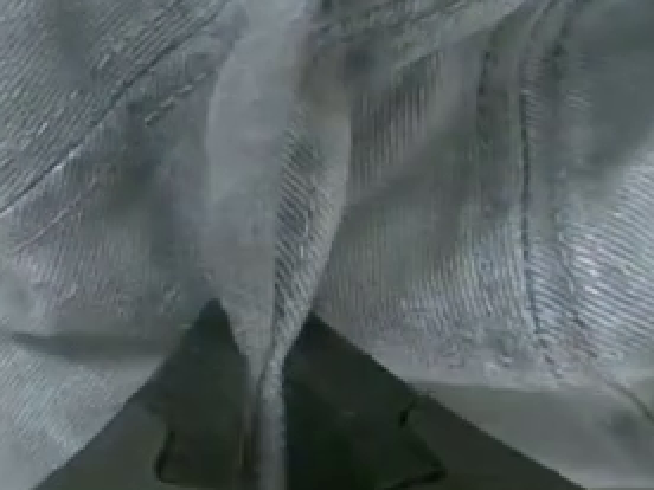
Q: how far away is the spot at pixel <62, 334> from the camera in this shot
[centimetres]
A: 11.2
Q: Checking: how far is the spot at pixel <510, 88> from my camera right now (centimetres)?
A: 11.2
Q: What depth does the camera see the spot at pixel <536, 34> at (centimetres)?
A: 11.2
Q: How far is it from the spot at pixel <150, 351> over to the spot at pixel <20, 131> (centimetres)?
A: 3.7
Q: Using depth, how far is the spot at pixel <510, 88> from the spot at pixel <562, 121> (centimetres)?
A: 0.9
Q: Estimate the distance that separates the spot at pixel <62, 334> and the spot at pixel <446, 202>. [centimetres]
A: 5.9
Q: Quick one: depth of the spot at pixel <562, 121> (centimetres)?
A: 11.5
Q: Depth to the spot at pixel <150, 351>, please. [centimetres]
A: 11.0
